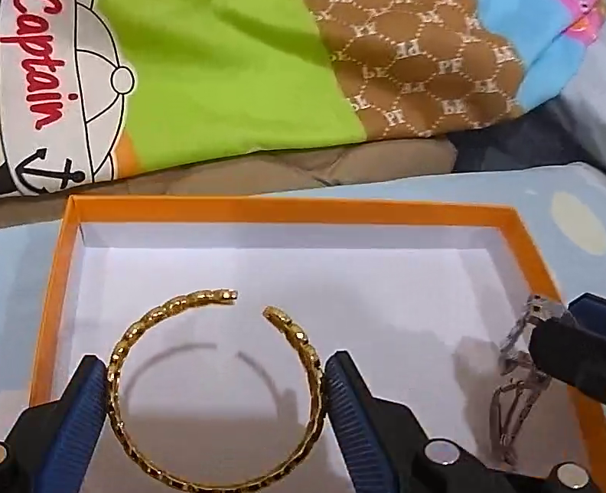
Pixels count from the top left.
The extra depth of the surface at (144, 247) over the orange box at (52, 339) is 53 millimetres.
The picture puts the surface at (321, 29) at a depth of 287 millimetres.
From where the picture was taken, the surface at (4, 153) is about 204 millimetres away.
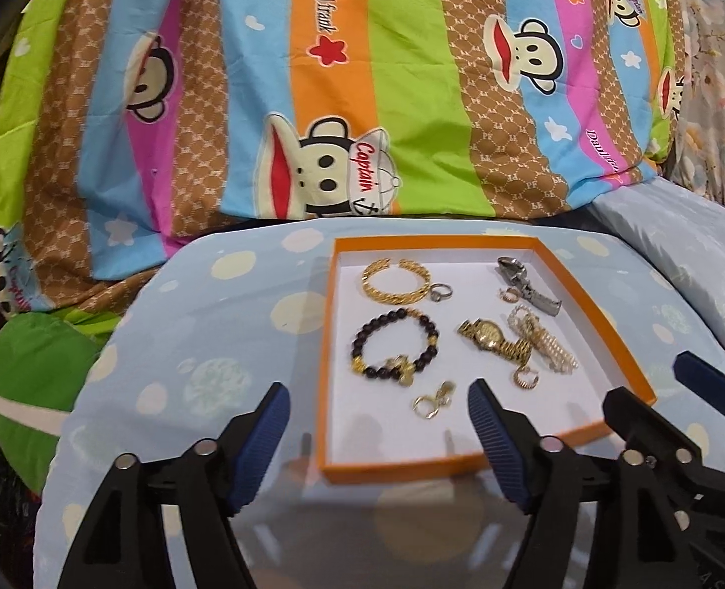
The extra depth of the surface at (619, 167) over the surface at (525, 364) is 245 millimetres.
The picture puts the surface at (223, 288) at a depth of 276 millimetres.
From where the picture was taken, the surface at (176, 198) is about 423 millimetres away.
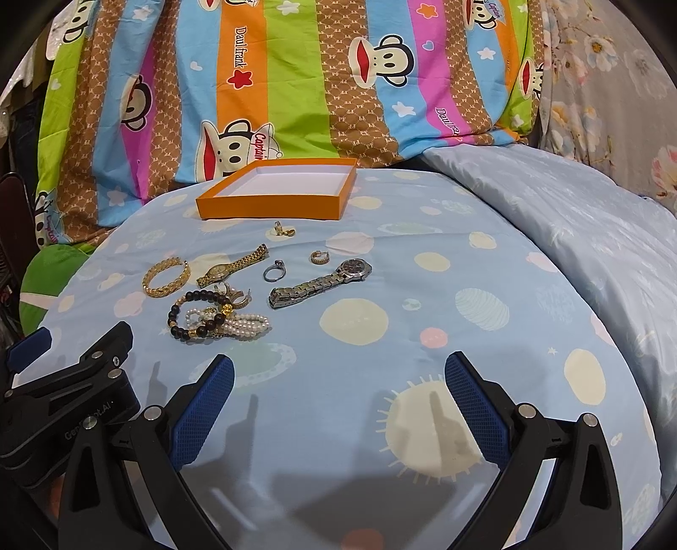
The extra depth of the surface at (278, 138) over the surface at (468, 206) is 198 millimetres.
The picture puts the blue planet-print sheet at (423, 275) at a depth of 224 millimetres.
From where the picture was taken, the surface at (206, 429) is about 76 millimetres away.
